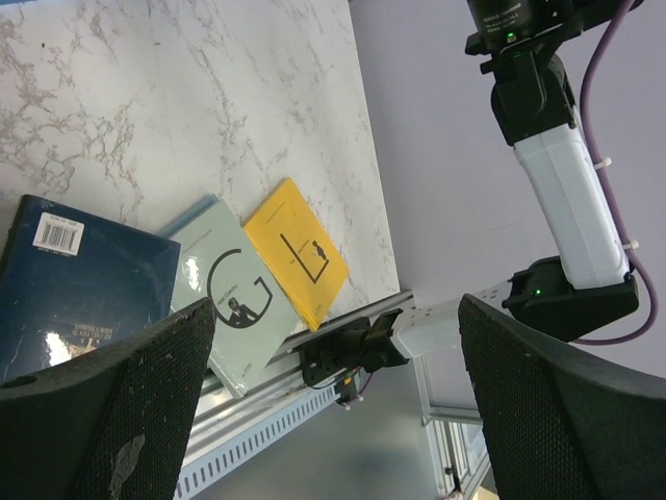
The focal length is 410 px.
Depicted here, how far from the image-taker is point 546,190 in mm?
399

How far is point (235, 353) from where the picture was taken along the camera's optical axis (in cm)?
52.5

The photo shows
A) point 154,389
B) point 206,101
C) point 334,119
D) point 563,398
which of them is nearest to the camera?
point 563,398

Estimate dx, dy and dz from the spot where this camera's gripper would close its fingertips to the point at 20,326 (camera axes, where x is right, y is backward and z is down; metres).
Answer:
(-0.263, -0.185, 0.044)

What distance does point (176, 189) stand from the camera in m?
0.530

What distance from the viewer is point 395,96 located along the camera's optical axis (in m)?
0.938

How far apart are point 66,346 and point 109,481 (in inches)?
13.41

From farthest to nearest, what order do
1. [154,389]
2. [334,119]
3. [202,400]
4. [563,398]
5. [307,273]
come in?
[334,119] → [307,273] → [202,400] → [154,389] → [563,398]

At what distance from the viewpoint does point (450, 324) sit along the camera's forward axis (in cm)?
56.2

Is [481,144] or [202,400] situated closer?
[202,400]

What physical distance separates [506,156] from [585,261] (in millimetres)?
447

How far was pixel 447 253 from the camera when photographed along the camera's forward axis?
912 mm

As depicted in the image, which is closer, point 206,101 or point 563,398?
point 563,398

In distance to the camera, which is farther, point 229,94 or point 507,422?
point 229,94

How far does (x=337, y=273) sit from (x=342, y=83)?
420 mm

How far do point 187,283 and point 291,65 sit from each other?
18.62 inches

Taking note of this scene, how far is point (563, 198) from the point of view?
1.303ft

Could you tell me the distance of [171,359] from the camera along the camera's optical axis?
0.355 feet

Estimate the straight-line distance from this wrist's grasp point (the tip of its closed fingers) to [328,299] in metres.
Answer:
0.571

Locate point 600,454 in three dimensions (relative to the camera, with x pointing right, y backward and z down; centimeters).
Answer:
(4.3, -6.6, 3.3)

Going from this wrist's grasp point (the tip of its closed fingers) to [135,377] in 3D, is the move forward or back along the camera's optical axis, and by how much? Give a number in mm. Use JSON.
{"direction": "back", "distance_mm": 59}

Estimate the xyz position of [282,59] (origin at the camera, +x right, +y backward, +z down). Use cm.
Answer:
(-10.1, -72.8, -34.4)

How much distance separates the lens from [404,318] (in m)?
0.630

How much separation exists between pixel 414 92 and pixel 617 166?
0.431 meters

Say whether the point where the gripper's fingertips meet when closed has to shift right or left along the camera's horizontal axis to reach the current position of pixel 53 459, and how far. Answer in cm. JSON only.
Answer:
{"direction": "left", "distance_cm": 4.4}

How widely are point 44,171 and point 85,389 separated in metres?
0.440

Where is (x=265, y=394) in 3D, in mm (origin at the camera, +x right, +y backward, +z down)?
(-107, -596, 210)
